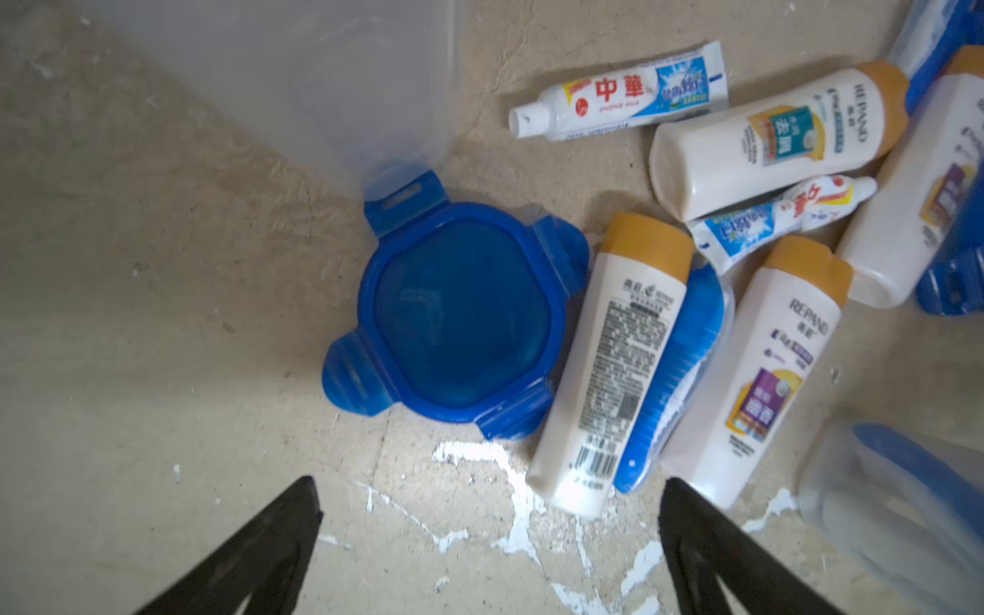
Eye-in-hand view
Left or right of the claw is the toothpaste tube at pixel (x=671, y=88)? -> right
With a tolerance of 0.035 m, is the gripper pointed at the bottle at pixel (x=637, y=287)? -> no
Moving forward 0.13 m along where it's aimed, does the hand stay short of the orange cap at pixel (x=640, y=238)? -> no
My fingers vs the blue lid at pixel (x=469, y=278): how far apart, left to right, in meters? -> left: 0.008
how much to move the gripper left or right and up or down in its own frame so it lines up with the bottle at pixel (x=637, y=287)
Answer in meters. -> right: 0.061 / up: 0.030
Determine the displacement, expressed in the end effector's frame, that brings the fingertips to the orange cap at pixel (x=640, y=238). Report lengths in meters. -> right: 0.063 / up: 0.046 / forward: 0.077
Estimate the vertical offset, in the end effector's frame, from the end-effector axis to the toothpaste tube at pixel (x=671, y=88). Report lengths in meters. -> up: 0.099
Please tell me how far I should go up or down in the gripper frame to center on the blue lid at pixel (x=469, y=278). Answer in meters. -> up: 0.031
